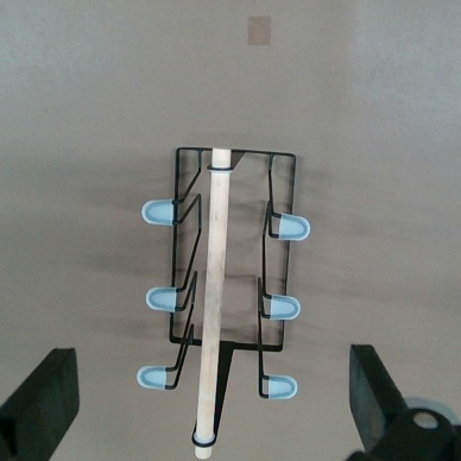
The axial distance from the jaws to the holder at [213, 378] is 18.4 cm.
In my own camera frame, to point at the holder at [213, 378] I have to go down.
The side-to-side move that centers the gripper on the holder at [213, 378] is 1.5 cm to the left.
